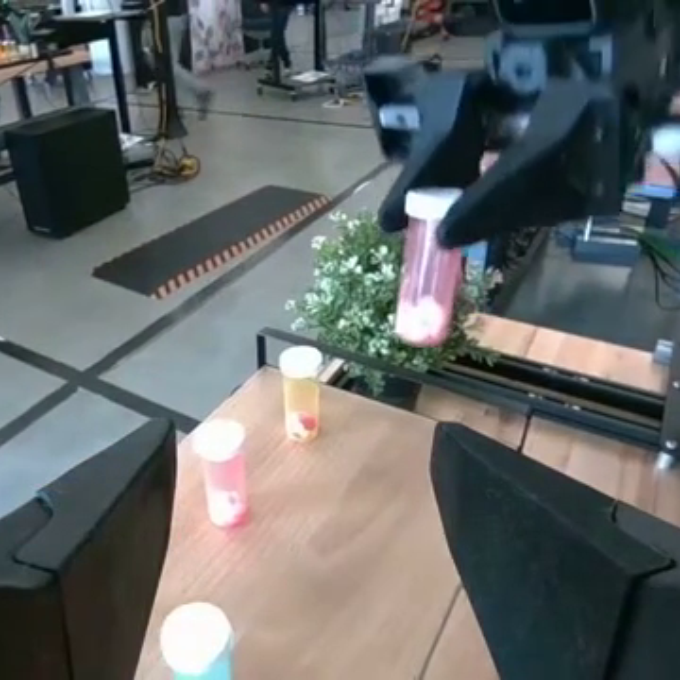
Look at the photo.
What distance lies between the bottle at (431, 274) and the tips of the gripper?
14.5 centimeters.
